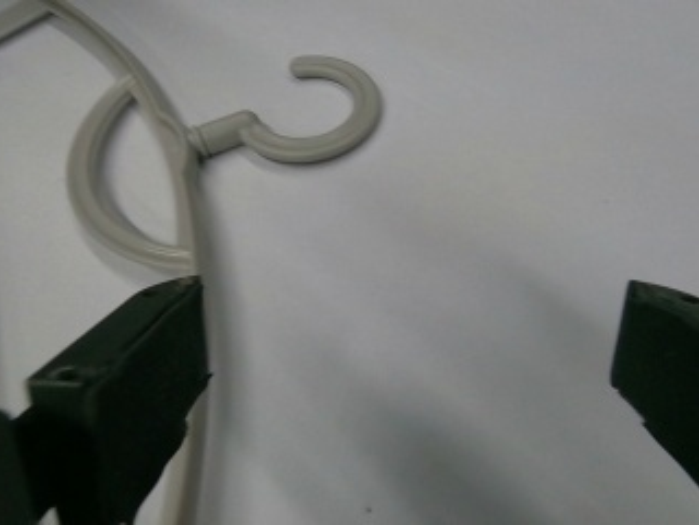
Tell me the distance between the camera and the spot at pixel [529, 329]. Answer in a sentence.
In this image, the depth of the spot at pixel [529, 329] is roughly 6.0 in.

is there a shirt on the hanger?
no, there's no shirt on it.

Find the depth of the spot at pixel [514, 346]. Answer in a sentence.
The camera sees the spot at pixel [514, 346] at a depth of 5.9 in.

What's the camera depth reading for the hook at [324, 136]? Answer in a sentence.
The distance from the camera to the hook at [324, 136] comes out to 7.7 in.

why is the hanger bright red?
it's not red, the hanger is a dull grey.

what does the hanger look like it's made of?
molded plastic

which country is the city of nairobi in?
kenya

